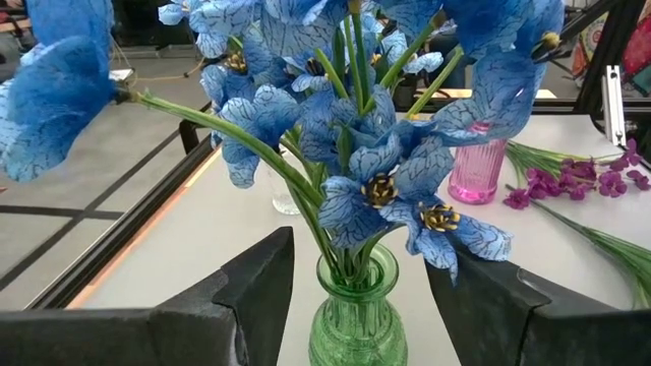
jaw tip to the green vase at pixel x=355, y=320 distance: 120 millimetres
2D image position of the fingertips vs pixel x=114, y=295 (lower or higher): higher
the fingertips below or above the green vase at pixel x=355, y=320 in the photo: above
